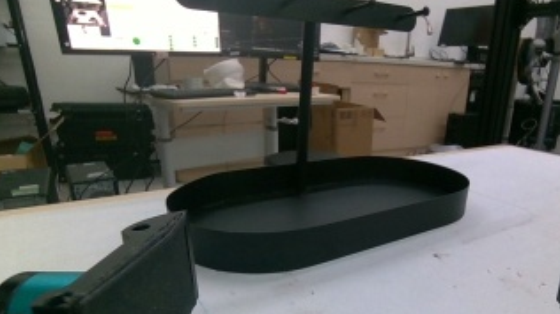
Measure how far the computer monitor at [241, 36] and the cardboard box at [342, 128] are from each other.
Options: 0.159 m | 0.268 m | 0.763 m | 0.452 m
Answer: 0.763 m
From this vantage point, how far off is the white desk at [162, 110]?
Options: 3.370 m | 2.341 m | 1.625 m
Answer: 1.625 m
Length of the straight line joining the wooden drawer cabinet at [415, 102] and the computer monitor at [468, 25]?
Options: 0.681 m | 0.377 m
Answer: 0.681 m
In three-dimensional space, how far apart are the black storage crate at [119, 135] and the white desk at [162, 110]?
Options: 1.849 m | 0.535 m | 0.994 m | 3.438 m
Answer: 0.994 m
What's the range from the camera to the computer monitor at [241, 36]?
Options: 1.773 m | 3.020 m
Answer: 1.773 m
